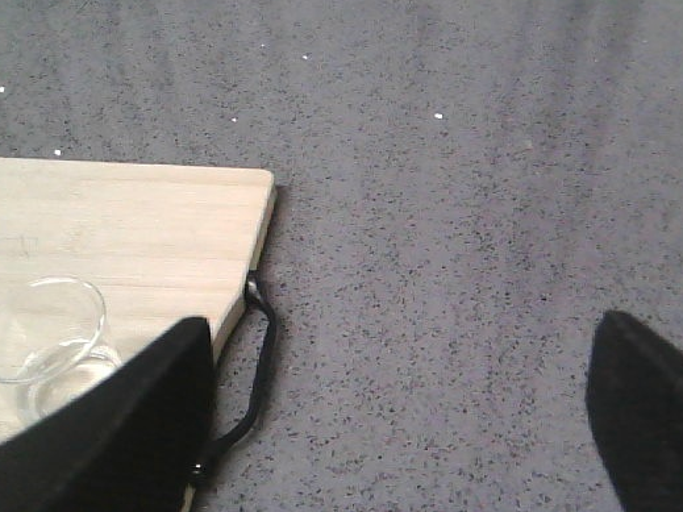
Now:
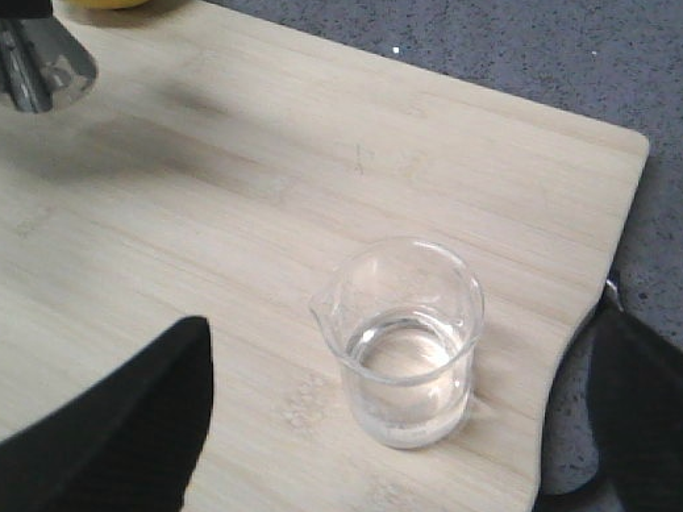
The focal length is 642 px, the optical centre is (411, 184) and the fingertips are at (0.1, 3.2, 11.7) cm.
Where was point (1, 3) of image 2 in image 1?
out of view
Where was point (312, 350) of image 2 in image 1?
out of view
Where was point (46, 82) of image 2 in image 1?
out of view
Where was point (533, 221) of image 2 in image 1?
[184, 253]
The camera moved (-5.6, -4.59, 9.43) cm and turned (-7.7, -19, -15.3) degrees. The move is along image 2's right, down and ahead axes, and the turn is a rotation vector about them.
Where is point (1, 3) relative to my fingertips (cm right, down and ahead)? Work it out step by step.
Match in image 1: out of view, so can't triangulate
Estimated depth ≈ 21.2 cm
Right of the camera ≈ -13.4 cm
Down from the camera ≈ -5.9 cm
From the fingertips = (right, down, depth) − fingertips = (-13.4, -5.9, 21.2) − (0.1, 3.2, 11.7) = (-13.5, -9.1, 9.5) cm
Between the fingers? no
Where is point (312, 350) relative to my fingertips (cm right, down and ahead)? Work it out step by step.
Match in image 1: out of view, so can't triangulate
Estimated depth ≈ 24.7 cm
Right of the camera = (x − centre x) × depth ÷ focal length = (312 − 411) × 24.7 ÷ 642 = -3.8 cm
Down from the camera = (y − centre y) × depth ÷ focal length = (350 − 184) × 24.7 ÷ 642 = 6.4 cm
From the fingertips = (right, down, depth) − fingertips = (-3.8, 6.4, 24.7) − (0.1, 3.2, 11.7) = (-3.9, 3.2, 13.0) cm
Between the fingers? no
